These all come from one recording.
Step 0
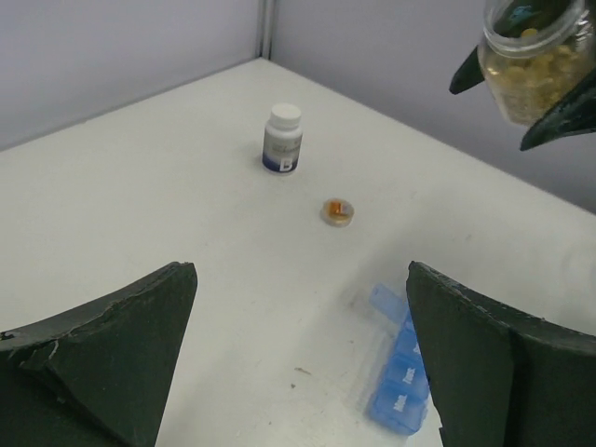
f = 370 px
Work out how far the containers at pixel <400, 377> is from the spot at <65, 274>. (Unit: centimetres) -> Approx. 33.1 cm
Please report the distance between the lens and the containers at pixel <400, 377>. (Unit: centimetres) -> Approx. 31.1 cm
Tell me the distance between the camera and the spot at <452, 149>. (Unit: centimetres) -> Approx. 62.8 cm
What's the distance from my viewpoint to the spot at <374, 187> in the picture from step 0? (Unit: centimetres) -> Approx. 52.3 cm
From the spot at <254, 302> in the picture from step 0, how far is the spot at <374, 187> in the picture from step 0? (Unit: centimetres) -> Approx. 25.5 cm
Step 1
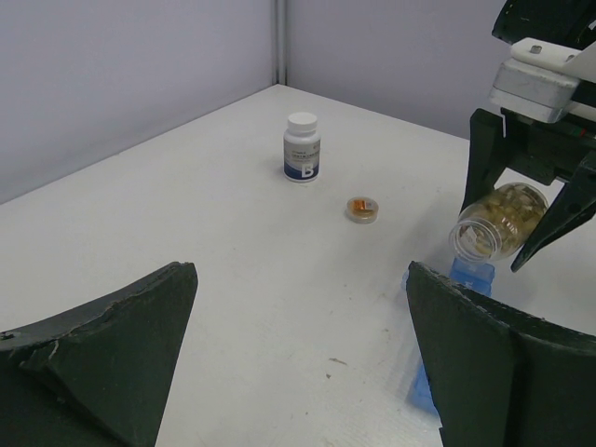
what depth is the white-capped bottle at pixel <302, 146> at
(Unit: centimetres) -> Approx. 48.3 cm
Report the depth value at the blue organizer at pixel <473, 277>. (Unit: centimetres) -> Approx. 36.1 cm
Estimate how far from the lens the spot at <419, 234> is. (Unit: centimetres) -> Approx. 44.2 cm
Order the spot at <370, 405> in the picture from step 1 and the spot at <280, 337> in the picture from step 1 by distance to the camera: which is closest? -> The spot at <370, 405> in the picture from step 1
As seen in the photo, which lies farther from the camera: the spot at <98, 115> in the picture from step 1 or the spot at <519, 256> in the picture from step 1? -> The spot at <98, 115> in the picture from step 1
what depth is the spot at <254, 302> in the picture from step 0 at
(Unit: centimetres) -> Approx. 36.8 cm
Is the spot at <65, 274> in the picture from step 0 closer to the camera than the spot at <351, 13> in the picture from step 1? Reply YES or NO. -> YES
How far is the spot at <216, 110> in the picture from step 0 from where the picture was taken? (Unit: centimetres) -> Approx. 60.3 cm
